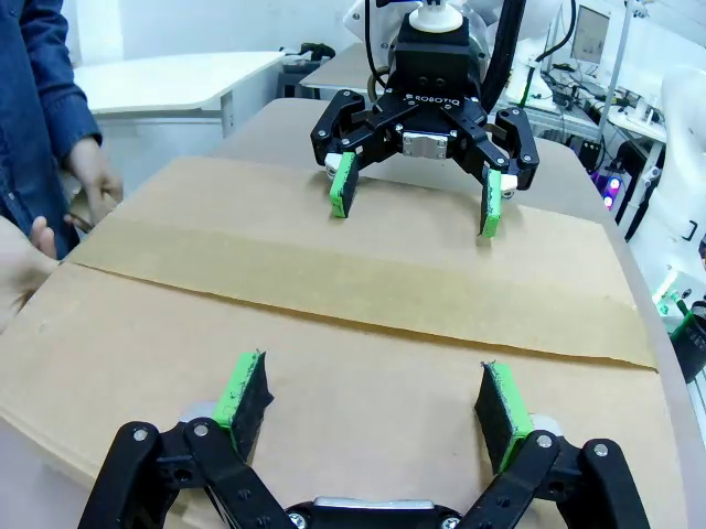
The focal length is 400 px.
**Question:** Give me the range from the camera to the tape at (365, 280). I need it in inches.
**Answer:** 7.2in

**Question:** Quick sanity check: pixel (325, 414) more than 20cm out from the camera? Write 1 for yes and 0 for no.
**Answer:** 0

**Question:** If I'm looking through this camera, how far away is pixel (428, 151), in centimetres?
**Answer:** 22.7cm

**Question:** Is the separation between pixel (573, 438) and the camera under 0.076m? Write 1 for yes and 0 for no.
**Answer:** 0

